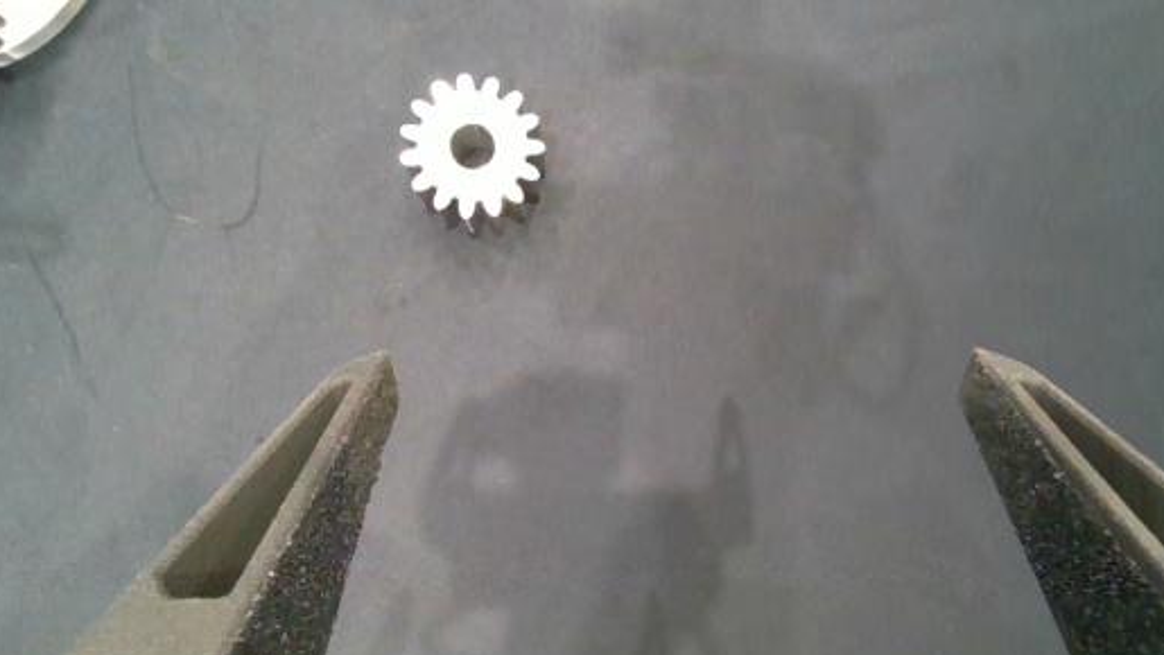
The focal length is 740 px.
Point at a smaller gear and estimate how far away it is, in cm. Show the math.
Pixel: (473, 159)
Endpoints: (453, 86), (493, 220)
Size in pixels = sqrt((493 - 453)**2 + (220 - 86)**2) = 140 px
True size ~ 4.8 cm
Depth = focal length * true size / size in pixels = 740 * 4.8 / 140 = 25.4 cm
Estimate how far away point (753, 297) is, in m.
0.294
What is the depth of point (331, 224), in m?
0.281
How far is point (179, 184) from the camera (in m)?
0.277
